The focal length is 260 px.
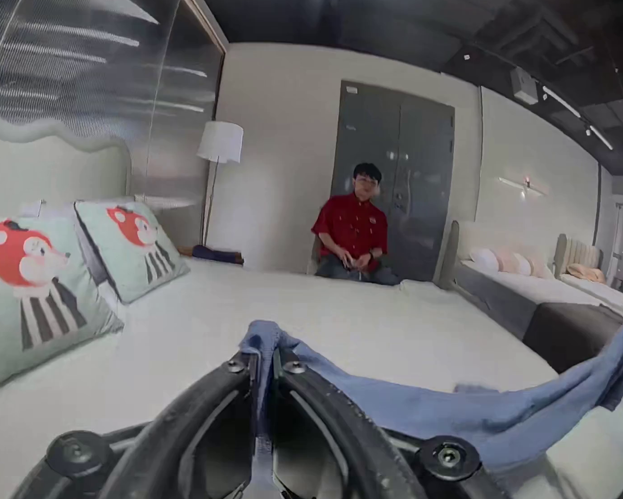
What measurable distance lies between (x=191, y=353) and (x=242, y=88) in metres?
2.920

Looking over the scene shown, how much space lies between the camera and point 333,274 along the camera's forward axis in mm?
1447

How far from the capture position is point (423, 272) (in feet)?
9.856

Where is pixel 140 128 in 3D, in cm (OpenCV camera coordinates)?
(-106.2, -79.2, 126.8)

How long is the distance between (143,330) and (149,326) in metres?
0.027

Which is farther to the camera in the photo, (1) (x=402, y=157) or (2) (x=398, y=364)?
(1) (x=402, y=157)

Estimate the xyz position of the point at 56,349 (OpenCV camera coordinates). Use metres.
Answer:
(-0.528, 0.223, 0.326)

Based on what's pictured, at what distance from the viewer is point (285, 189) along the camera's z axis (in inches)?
106.21

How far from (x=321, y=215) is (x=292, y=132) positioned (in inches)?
51.73

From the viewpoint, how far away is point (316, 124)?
8.556 feet

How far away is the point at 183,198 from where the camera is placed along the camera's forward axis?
2082 mm

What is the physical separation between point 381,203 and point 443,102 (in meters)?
1.558

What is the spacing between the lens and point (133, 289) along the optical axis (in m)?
0.694

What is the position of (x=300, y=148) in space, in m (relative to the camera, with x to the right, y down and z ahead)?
(-0.089, -1.085, 2.642)

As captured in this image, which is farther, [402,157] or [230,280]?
[402,157]

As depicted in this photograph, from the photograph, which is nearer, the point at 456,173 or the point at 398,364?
the point at 398,364

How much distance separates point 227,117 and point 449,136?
261.9 cm

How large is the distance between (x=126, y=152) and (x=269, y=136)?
173.8 cm

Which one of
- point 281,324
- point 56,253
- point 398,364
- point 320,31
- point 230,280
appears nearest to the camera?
point 56,253

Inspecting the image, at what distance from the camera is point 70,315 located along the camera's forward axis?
1.246ft

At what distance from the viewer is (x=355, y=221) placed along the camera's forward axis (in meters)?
1.753

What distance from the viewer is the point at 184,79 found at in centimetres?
168.7

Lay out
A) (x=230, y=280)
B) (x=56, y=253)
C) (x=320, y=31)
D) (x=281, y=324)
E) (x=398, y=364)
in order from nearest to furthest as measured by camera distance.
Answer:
(x=56, y=253), (x=398, y=364), (x=281, y=324), (x=230, y=280), (x=320, y=31)
